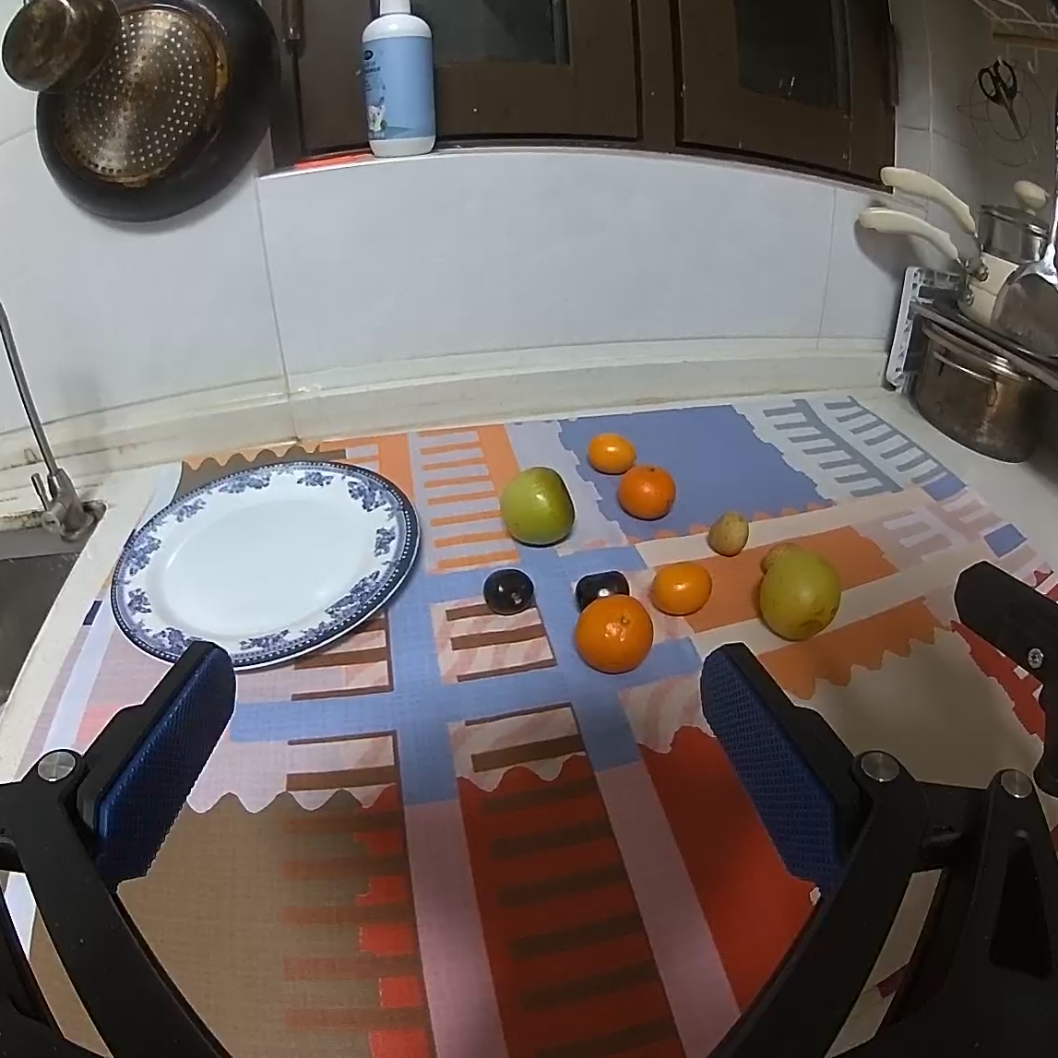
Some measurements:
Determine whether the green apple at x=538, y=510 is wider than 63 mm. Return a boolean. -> false
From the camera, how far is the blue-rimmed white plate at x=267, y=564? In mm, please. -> 362
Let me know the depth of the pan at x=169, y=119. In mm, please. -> 323
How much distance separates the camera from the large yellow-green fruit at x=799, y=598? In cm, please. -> 26.3
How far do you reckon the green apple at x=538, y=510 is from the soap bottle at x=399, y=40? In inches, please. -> 15.5
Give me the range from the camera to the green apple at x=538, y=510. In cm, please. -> 34.8
